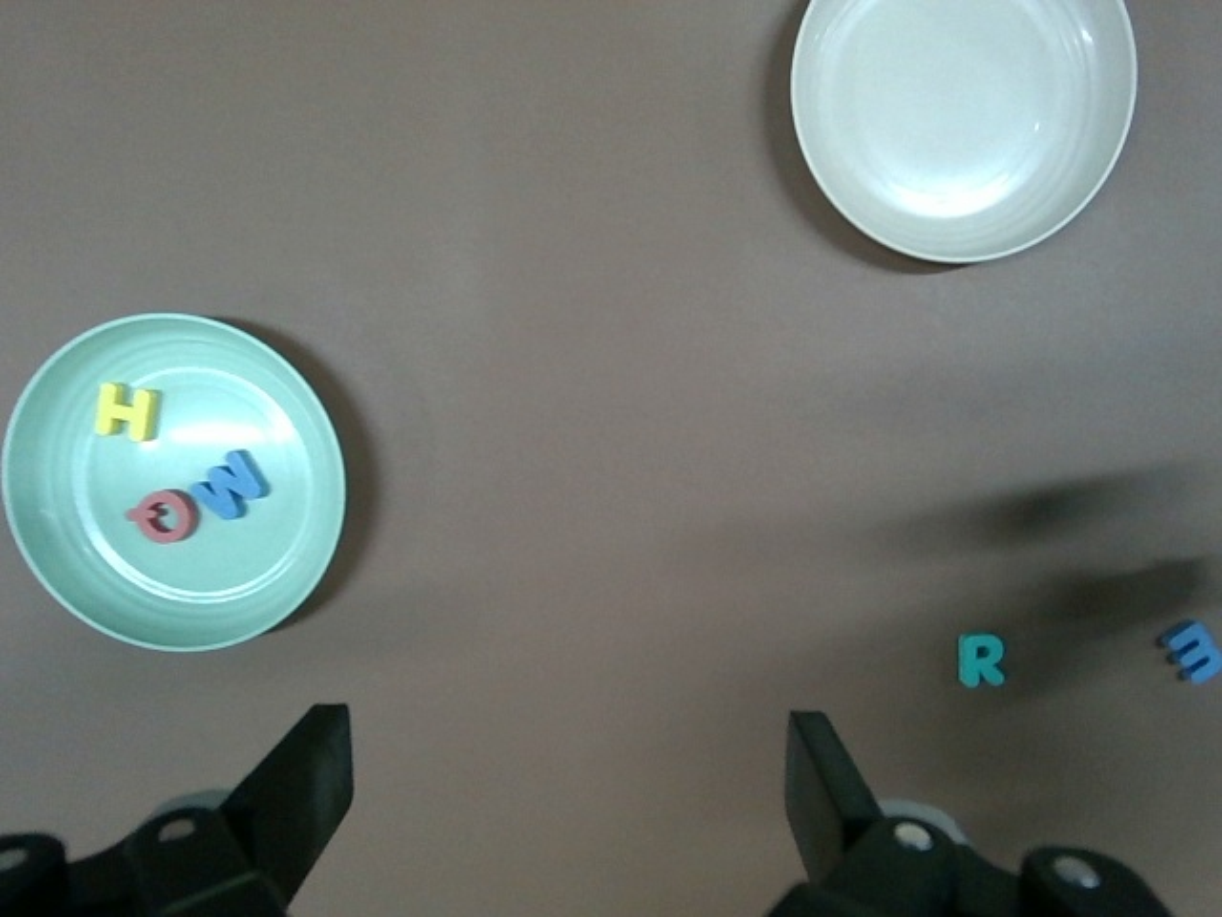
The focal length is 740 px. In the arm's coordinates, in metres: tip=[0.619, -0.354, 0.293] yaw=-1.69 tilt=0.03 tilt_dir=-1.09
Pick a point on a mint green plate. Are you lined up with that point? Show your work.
Mint green plate: pixel (205, 591)
Going straight down, the gripper lands at: (587, 534)
Gap right in the image ≈ -0.237 m
Gap up in the image ≈ -0.029 m
Image right, in the arm's axes = (cos(yaw), sin(yaw)) = (cos(-1.69), sin(-1.69)) = (-0.119, -0.993)
Image up, in the arm's axes = (-sin(yaw), cos(yaw)) = (0.993, -0.119)
Move = gap right × image right + gap up × image up = -0.237 × (-0.119, -0.993) + (-0.029) × (0.993, -0.119) = (-0.001, 0.239) m
Target = tip + move = (0.619, -0.354) + (-0.001, 0.239) = (0.618, -0.115) m
Length of the move = √((-0.001)² + 0.239²) = 0.239 m
Lined up (within 0.02 m)? 0.239 ≥ 0.02, so no
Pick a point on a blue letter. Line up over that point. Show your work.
Blue letter: pixel (982, 650)
Going straight down, the gripper lands at: (587, 534)
Gap right in the image ≈ 0.252 m
Gap up in the image ≈ -0.082 m
Image right, in the arm's axes = (cos(yaw), sin(yaw)) = (cos(-1.69), sin(-1.69)) = (-0.119, -0.993)
Image up, in the arm's axes = (-sin(yaw), cos(yaw)) = (0.993, -0.119)
Move = gap right × image right + gap up × image up = 0.252 × (-0.119, -0.993) + (-0.082) × (0.993, -0.119) = (-0.111, -0.240) m
Target = tip + move = (0.619, -0.354) + (-0.111, -0.240) = (0.508, -0.594) m
Length of the move = √((-0.111)² + (-0.240)²) = 0.264 m
Already lined up (within 0.02 m)? 0.264 ≥ 0.02, so no
